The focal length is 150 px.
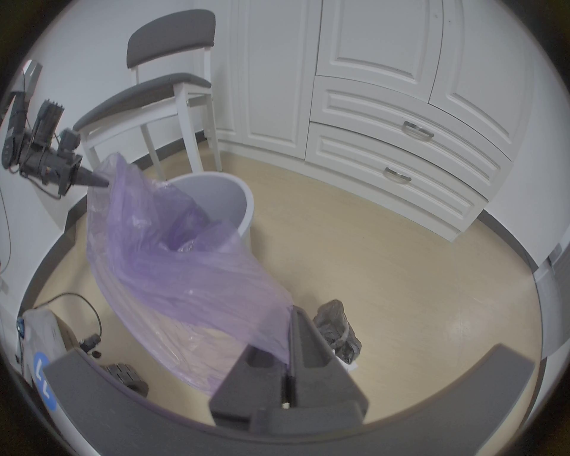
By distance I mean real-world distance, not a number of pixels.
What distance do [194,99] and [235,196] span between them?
0.60 metres

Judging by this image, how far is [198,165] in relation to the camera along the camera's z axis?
36.9 centimetres

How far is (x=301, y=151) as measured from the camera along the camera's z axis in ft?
2.17

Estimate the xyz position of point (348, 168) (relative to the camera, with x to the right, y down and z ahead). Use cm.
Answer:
(26.9, -25.1, 59.6)

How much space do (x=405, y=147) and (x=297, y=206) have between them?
17.87 inches

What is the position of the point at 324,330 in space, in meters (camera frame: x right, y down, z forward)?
(0.055, 0.144, 0.189)

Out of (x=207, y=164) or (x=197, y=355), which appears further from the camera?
(x=207, y=164)

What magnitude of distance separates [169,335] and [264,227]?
40.3 cm

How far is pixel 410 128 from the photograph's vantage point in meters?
0.36

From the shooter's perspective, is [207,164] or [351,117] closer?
[351,117]

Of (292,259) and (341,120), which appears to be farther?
(341,120)

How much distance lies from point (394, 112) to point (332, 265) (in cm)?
53.7

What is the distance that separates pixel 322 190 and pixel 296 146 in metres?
0.24

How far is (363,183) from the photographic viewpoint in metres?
0.61

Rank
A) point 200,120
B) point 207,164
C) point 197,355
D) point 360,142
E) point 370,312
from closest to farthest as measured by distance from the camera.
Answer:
point 197,355 → point 370,312 → point 360,142 → point 207,164 → point 200,120

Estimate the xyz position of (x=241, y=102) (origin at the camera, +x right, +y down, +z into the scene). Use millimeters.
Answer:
(-221, -640, 633)

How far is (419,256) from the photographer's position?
0.44m

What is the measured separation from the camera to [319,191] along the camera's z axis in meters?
0.67

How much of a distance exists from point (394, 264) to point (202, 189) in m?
0.57

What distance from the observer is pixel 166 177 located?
72.6 centimetres

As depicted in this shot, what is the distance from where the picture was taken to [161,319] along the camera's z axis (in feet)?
0.90

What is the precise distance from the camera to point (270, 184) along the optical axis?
2.247 ft

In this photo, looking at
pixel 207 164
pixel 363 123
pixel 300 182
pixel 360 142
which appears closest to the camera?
pixel 363 123
